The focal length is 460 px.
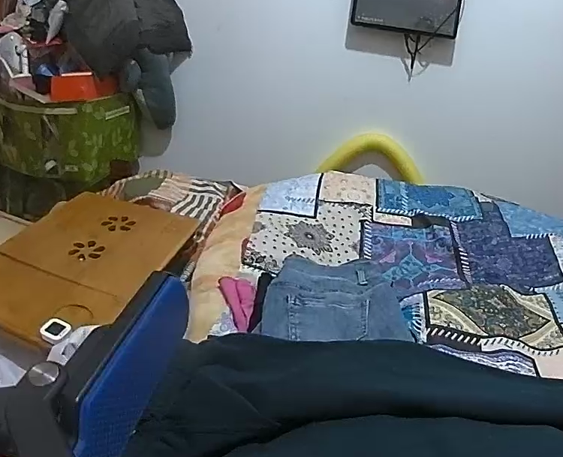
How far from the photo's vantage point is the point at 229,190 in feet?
4.163

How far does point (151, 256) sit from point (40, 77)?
1080 millimetres

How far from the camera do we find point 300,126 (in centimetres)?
180.9

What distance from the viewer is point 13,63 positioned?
1553mm

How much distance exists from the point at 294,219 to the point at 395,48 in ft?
3.230

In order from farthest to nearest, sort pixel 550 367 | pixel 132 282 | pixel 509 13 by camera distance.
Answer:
pixel 509 13, pixel 132 282, pixel 550 367

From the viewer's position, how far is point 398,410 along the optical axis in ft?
1.313

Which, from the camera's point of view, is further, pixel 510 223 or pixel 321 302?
pixel 510 223

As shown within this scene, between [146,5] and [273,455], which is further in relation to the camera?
[146,5]

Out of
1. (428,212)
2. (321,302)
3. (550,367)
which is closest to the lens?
(550,367)

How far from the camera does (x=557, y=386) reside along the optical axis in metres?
0.415

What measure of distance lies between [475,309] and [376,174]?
1.182 meters

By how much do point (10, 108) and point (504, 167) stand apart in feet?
6.528

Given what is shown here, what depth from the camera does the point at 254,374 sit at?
501 millimetres

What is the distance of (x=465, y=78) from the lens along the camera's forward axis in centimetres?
158.3

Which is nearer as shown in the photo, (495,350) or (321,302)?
(495,350)

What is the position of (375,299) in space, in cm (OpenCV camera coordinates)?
(13.5, 10.7, 66.9)

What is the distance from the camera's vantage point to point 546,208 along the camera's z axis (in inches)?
67.77

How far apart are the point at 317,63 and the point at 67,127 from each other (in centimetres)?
98.4

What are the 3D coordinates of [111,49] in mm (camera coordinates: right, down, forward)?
(-630, -594, 1478)

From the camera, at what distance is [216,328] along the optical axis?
678 mm

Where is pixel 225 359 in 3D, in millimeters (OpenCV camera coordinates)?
(-70, 156, 532)

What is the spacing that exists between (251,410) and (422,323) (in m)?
0.309
